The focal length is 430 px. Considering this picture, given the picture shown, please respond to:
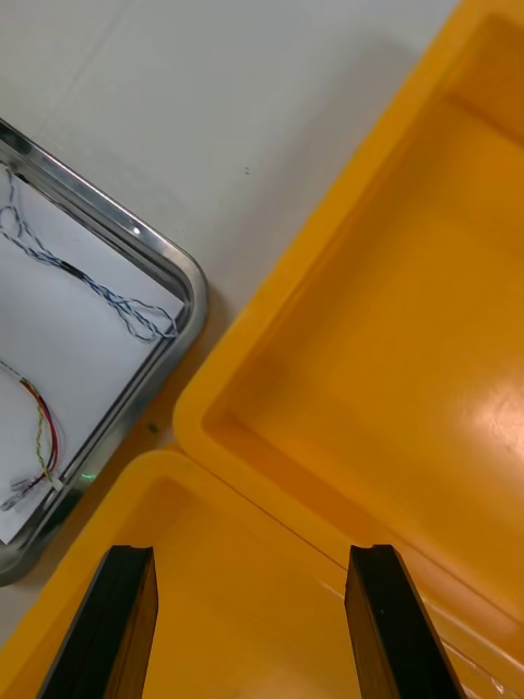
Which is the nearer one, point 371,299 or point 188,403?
point 188,403

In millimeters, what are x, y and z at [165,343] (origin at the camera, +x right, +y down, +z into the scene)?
(-60, -4, 297)

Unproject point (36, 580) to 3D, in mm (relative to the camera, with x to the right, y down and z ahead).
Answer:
(-155, 166, 305)

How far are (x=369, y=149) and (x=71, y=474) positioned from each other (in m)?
0.280

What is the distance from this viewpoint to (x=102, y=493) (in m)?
0.301

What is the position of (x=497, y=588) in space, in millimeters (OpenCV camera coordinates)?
(166, 163, 290)

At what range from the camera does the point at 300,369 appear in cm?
29.6

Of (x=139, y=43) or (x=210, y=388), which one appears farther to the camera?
(x=139, y=43)

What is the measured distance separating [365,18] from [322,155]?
0.331ft

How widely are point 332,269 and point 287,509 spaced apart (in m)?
0.158

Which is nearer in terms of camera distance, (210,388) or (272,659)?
(210,388)

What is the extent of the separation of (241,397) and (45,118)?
24.3cm

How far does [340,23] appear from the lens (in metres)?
0.297

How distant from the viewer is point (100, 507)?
0.776 feet

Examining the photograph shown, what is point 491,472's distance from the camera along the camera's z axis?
0.952 feet

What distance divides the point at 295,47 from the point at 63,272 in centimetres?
22.6

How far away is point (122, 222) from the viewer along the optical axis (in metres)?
0.268

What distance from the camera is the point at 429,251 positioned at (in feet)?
0.958

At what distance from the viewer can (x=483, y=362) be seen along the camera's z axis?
0.290 m

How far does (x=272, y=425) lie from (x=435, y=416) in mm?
111

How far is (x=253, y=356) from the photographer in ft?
0.821
